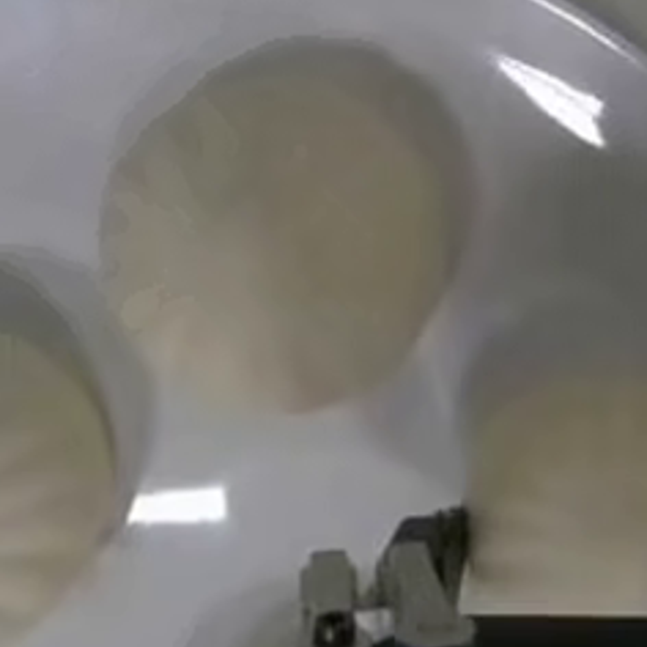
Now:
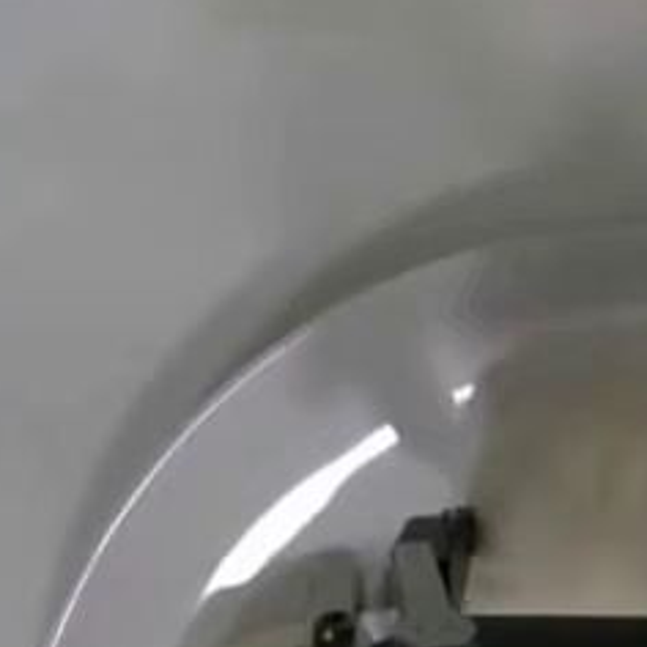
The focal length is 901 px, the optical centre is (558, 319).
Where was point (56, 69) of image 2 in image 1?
out of view
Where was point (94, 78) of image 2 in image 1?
out of view
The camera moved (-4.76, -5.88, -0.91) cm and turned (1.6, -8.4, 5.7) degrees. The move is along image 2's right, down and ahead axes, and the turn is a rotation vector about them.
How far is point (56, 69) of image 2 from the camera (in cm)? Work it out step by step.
Same point in image 1: out of view, so can't triangulate
Estimated depth ≈ 25.0 cm
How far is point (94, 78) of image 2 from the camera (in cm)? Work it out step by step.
Same point in image 1: out of view, so can't triangulate
Estimated depth ≈ 25.1 cm
